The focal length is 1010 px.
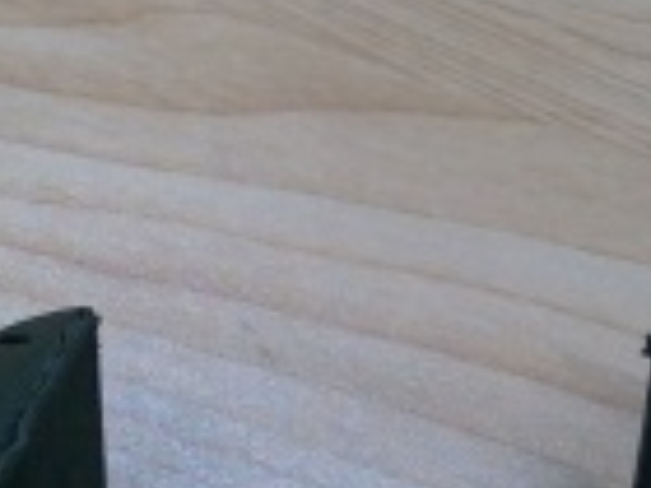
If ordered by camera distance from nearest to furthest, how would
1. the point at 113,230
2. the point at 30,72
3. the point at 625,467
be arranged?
1. the point at 625,467
2. the point at 113,230
3. the point at 30,72

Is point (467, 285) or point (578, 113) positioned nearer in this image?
point (467, 285)

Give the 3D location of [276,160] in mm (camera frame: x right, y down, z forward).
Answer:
(-7, -11, 141)

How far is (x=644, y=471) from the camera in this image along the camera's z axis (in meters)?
0.102

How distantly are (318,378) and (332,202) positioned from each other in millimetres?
28

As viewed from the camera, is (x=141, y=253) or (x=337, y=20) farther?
(x=337, y=20)

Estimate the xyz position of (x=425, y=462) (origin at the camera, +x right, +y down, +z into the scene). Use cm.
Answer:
(1.1, 2.4, 11.0)

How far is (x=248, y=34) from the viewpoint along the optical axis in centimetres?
15.9

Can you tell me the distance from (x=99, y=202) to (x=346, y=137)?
35mm

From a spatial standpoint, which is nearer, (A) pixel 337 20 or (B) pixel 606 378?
(B) pixel 606 378

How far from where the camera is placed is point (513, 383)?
0.117m

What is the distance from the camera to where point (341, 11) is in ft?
0.536

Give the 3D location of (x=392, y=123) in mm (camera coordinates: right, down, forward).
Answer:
(9, -17, 147)

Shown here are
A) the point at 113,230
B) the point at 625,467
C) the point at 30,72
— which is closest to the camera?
the point at 625,467

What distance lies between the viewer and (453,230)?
13.3 centimetres

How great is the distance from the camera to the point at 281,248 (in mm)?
130

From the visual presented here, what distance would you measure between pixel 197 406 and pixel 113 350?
0.51 inches

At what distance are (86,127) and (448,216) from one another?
0.052m

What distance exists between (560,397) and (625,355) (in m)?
0.011

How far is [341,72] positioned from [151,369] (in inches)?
2.32

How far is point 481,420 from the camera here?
0.113 meters

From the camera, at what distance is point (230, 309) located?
0.123m

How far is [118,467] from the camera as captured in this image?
0.107 meters
